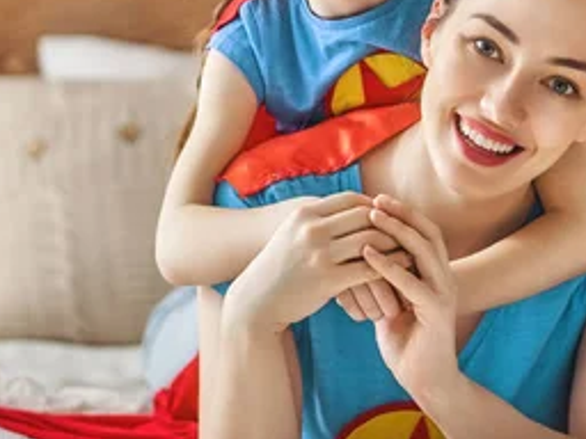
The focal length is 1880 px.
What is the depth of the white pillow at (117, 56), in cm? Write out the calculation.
Edges: (36, 58), (198, 59)
Actual size ≈ 27.9 cm
Size in the image = sqrt((198 - 36)^2 + (59 - 58)^2) = 162 px
Distance = focal length * actual size / size in the image = 1880 * 27.9 / 162 = 323.8 cm
